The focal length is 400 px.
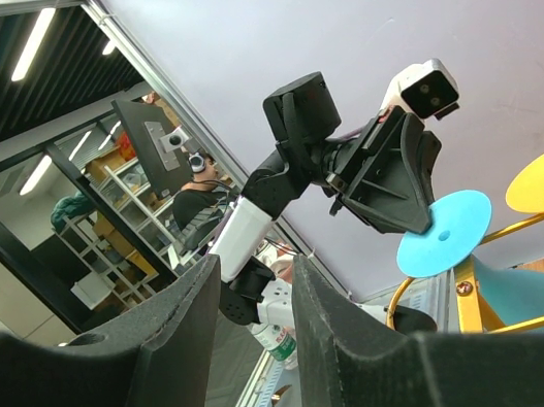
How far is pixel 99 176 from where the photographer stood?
13.629ft

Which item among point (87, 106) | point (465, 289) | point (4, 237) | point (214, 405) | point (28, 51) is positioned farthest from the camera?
point (87, 106)

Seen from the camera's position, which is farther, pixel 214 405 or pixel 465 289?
pixel 214 405

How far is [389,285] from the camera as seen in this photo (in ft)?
3.014

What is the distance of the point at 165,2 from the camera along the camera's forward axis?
2.573ft

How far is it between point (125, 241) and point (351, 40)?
4063 mm

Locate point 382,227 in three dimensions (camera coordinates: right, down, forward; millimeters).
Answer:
(97, 21, 351)

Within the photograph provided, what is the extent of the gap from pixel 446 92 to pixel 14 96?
13.131 feet

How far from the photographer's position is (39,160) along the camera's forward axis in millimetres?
4193

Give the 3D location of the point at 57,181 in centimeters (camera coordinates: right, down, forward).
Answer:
(-226.8, -22.8, 422.4)

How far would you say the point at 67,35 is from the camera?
10.782 feet

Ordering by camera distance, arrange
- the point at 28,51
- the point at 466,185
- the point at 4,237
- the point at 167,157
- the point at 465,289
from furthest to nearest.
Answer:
the point at 4,237, the point at 28,51, the point at 167,157, the point at 466,185, the point at 465,289

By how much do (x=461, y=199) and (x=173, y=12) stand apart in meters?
0.708

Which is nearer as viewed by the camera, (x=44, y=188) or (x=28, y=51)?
(x=28, y=51)

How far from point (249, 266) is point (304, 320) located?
0.554 m

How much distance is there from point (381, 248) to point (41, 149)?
4.230 metres

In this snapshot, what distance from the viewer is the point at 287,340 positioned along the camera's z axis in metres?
0.907

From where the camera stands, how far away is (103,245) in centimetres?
425.4

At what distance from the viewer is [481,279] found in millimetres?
245

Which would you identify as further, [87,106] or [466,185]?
[87,106]

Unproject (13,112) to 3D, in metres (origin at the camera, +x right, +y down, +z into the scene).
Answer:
(-2.375, -0.835, 3.681)

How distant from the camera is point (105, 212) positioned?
4.211 metres

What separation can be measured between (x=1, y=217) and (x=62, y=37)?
1827mm
